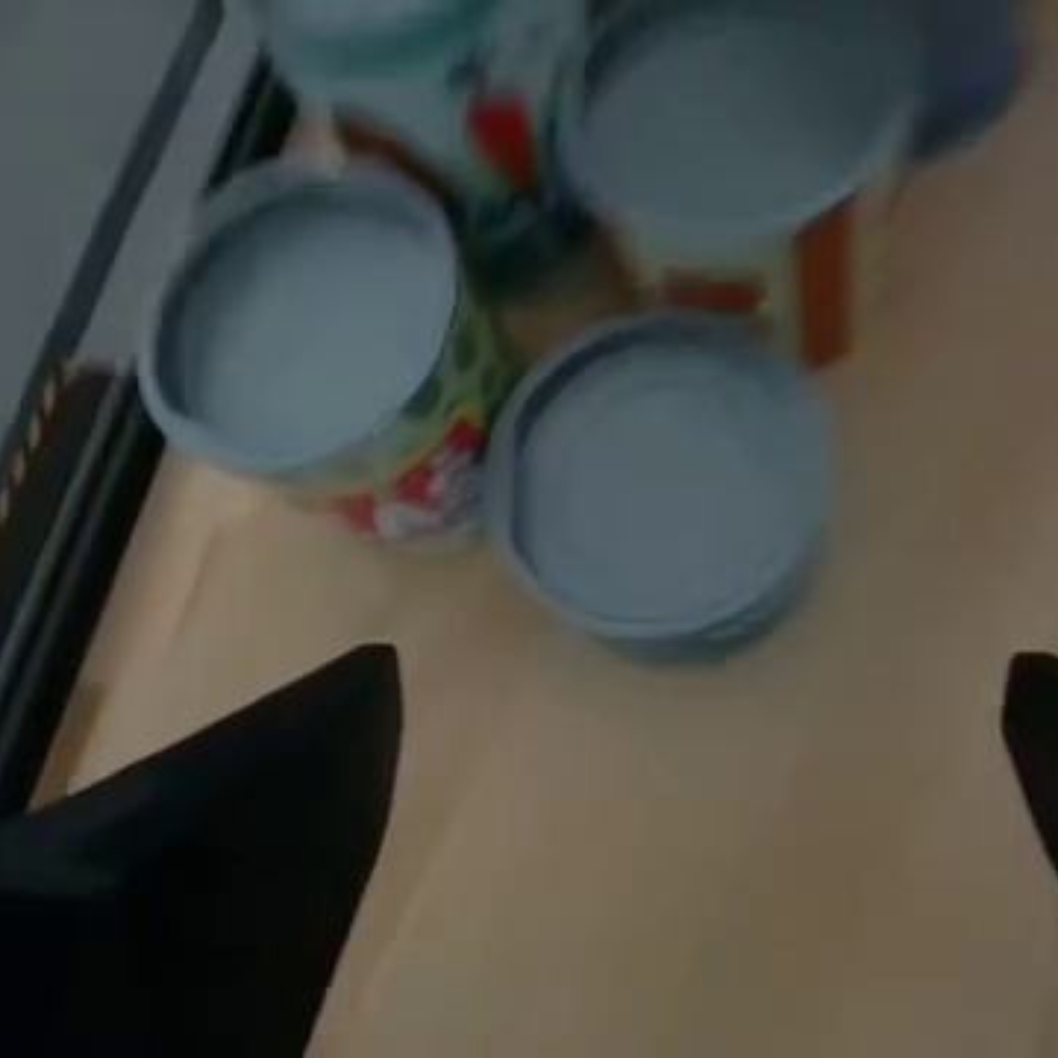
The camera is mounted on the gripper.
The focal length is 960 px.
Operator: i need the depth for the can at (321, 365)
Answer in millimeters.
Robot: 169 mm.
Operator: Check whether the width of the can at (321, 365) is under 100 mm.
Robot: Yes.
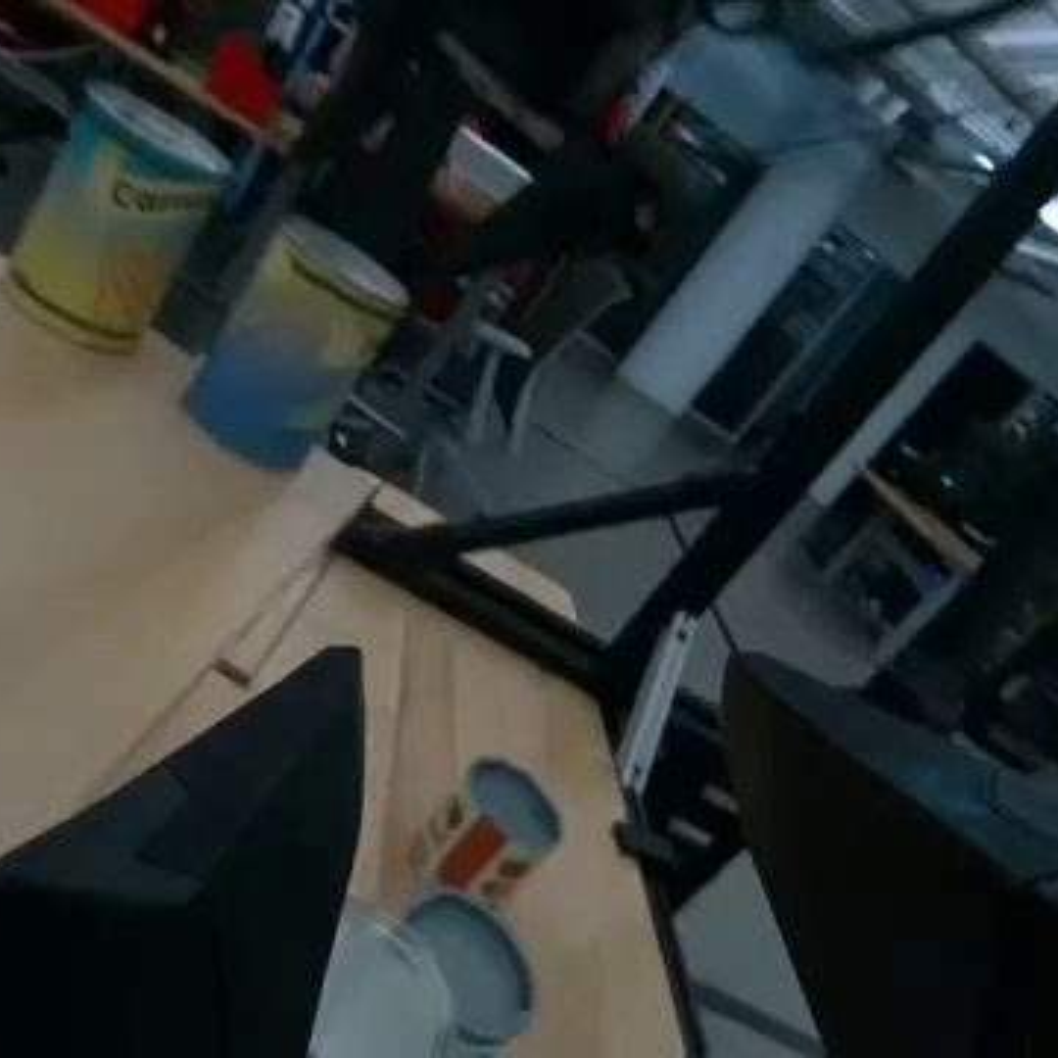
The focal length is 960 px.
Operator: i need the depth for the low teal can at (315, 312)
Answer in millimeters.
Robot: 410 mm.
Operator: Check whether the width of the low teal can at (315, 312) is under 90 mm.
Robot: Yes.
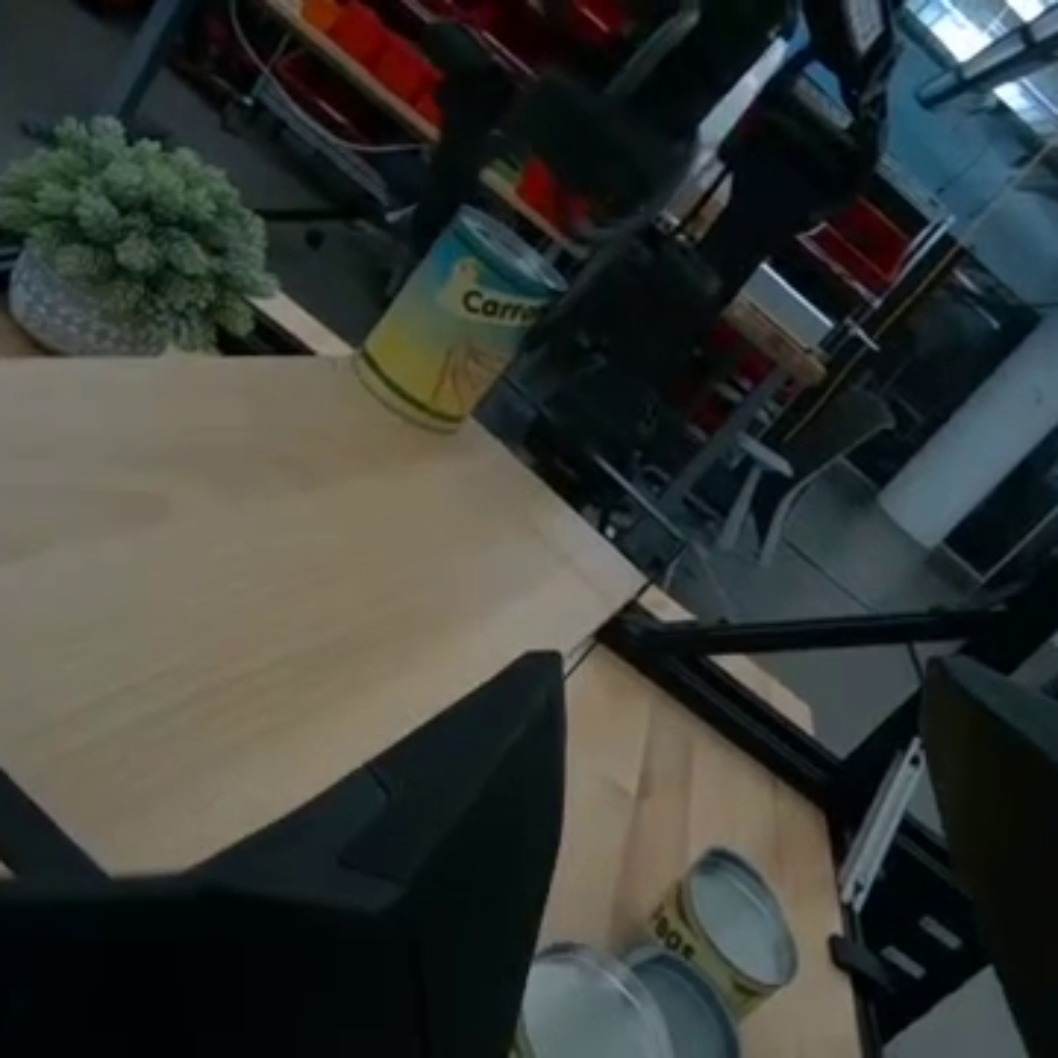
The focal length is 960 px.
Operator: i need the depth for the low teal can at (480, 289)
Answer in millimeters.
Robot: 459 mm.
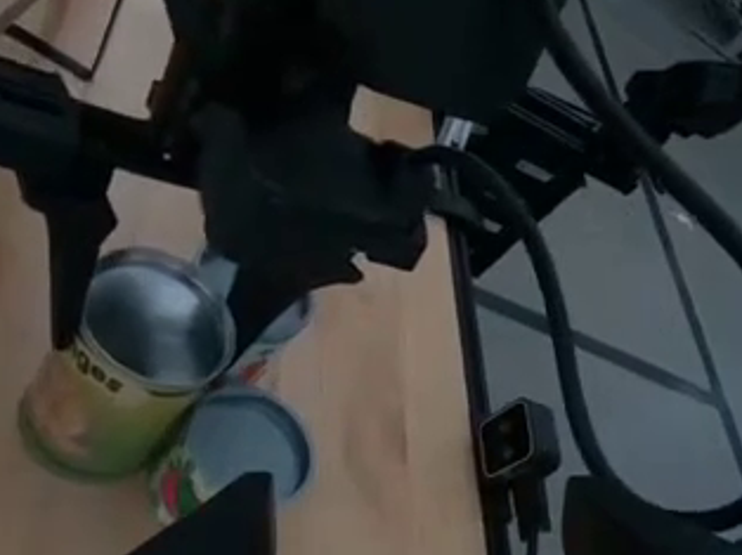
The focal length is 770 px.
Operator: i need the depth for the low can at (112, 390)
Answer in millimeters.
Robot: 306 mm.
